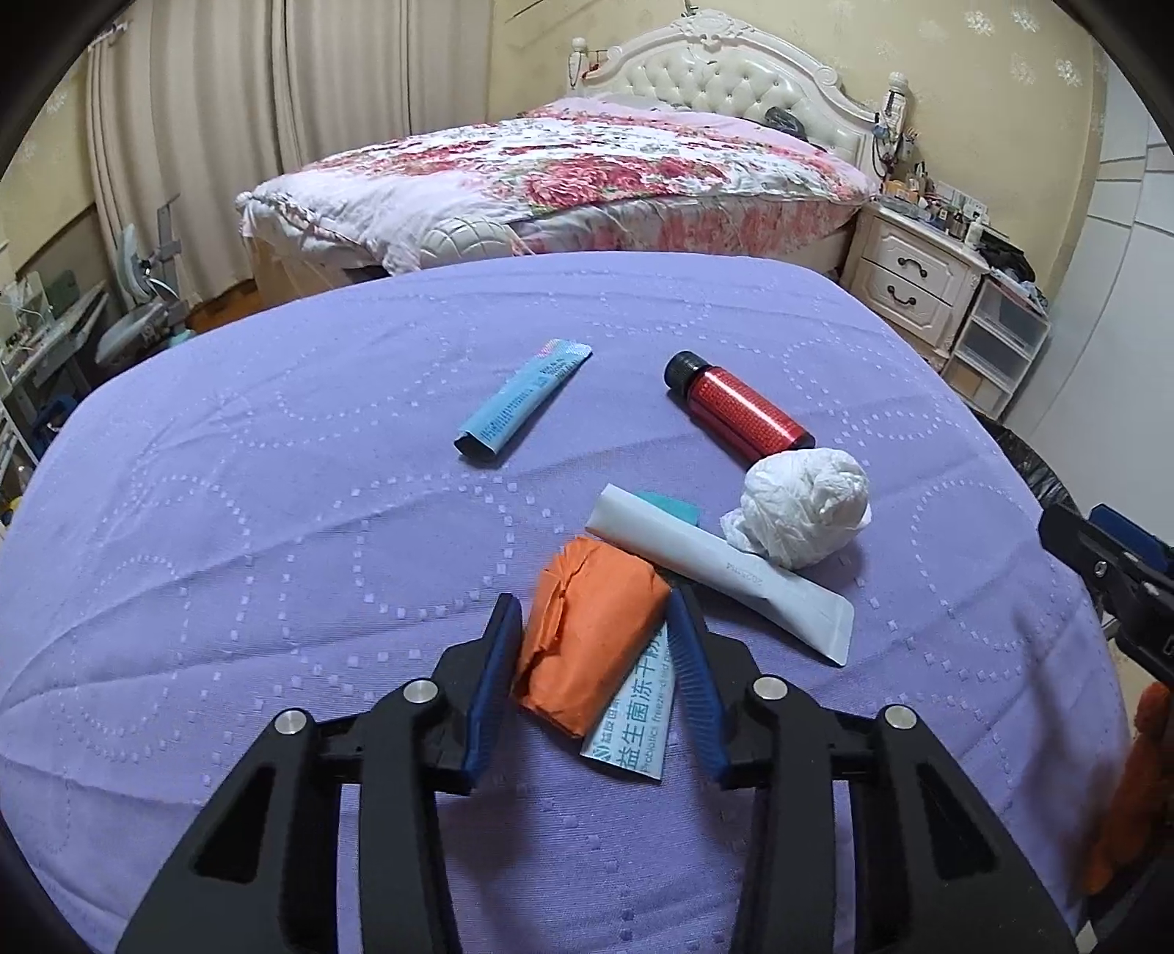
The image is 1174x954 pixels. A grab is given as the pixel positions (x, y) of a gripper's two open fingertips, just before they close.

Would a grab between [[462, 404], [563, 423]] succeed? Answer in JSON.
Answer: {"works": true}

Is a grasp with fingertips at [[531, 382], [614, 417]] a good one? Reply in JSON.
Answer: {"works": false, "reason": "slips"}

